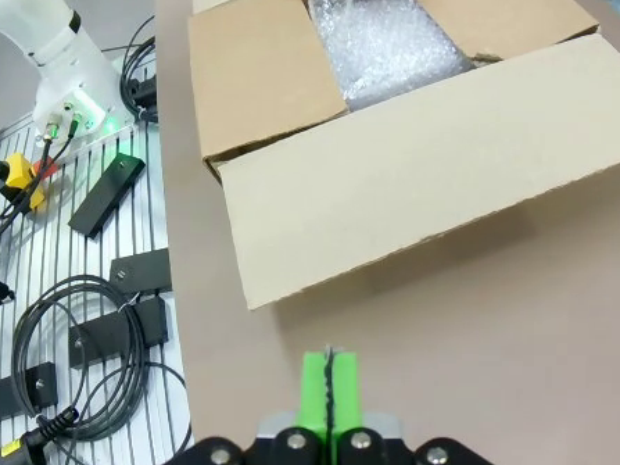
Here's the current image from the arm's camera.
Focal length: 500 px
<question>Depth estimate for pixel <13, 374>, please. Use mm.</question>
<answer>589 millimetres</answer>
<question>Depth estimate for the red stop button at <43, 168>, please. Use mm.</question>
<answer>762 millimetres</answer>
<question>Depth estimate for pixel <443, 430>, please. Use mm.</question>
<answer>330 millimetres</answer>
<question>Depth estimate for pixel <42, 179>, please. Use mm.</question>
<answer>798 millimetres</answer>
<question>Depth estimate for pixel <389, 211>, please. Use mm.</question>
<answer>314 millimetres</answer>
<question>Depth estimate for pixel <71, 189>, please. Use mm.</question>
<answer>790 millimetres</answer>
